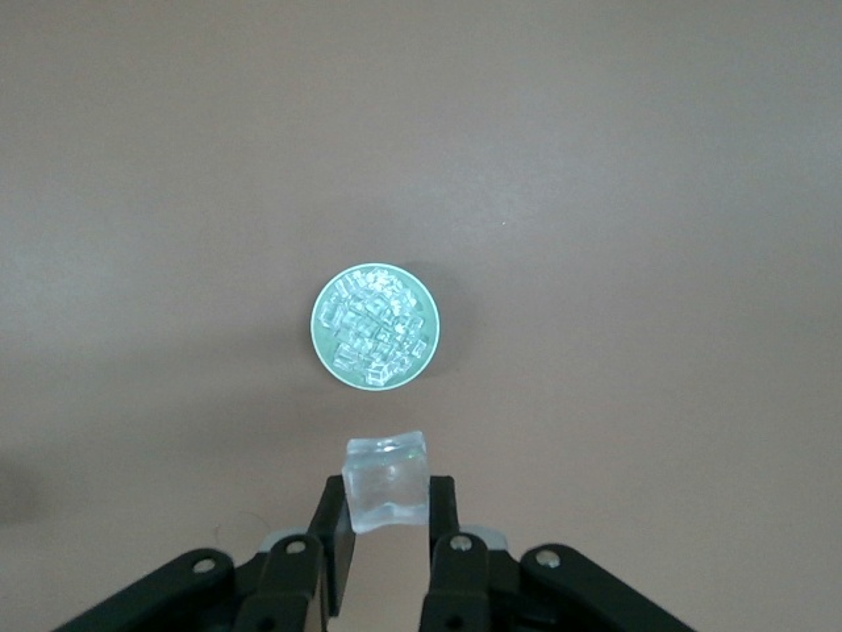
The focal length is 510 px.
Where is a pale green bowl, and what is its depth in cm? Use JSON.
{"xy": [325, 342], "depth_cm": 54.7}
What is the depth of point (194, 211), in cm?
56.5
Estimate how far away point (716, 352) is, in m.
0.596
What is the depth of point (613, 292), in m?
0.585
